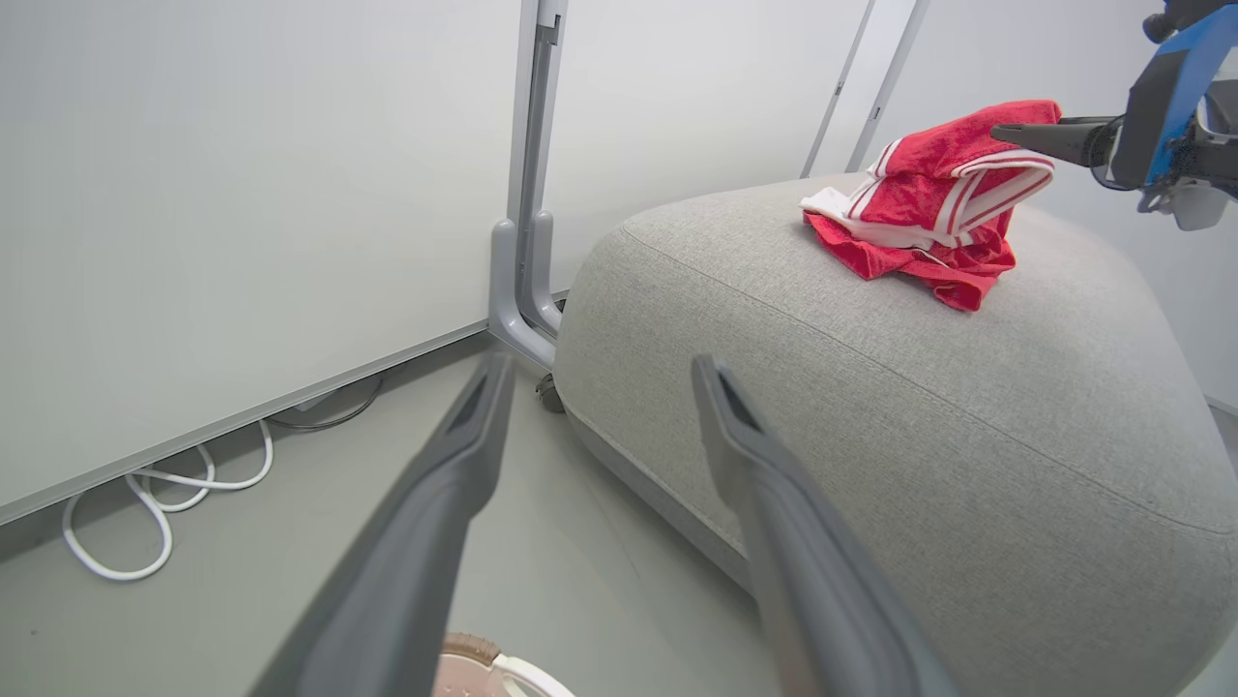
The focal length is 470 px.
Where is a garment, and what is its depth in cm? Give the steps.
Position in the image: (922, 221)
Edges: (913, 134), (1001, 273)
Apparent span = sqrt((1001 - 913)^2 + (273 - 134)^2) = 165 px
Physical span: about 14.1 cm
Distance from the camera = focal length * physical span / apparent span = 470 * 14.1 / 165 = 40.2 cm
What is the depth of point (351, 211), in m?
0.505
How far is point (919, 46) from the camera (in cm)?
117.1
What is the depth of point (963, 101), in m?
1.131
